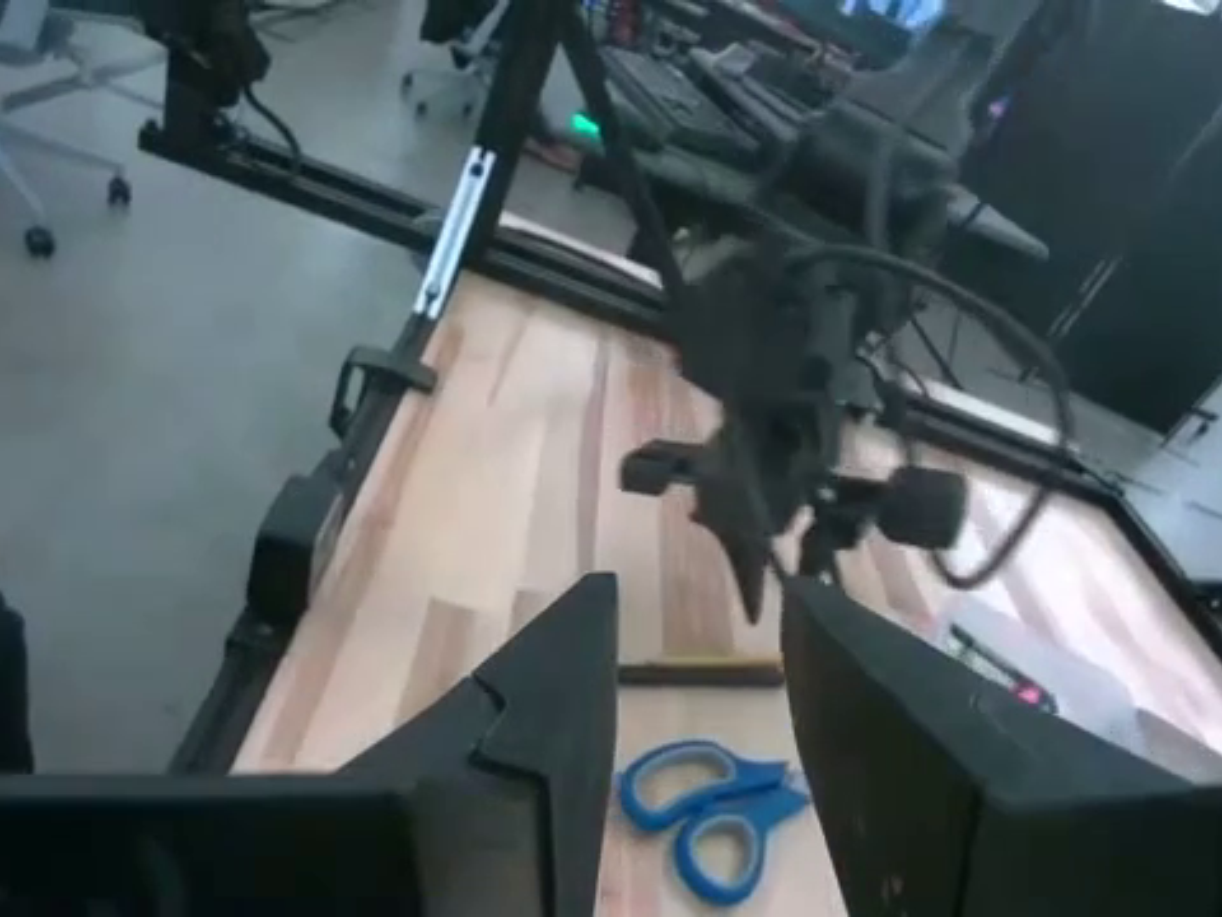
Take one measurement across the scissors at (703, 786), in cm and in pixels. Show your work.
Actual size ≈ 6.6 cm
Endpoints: (668, 745), (765, 856)
Apparent size = sqrt((765 - 668)^2 + (856 - 745)^2) = 147 px
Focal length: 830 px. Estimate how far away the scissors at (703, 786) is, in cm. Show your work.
Distance from the camera = focal length * actual size / apparent size = 830 * 6.6 / 147 = 37.3 cm
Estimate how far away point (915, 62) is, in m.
0.421
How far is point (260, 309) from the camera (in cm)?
211.2
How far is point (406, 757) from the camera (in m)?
0.061
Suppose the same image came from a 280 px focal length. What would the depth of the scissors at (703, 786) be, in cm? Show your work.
Distance from the camera = focal length * actual size / apparent size = 280 * 6.6 / 147 = 12.6 cm
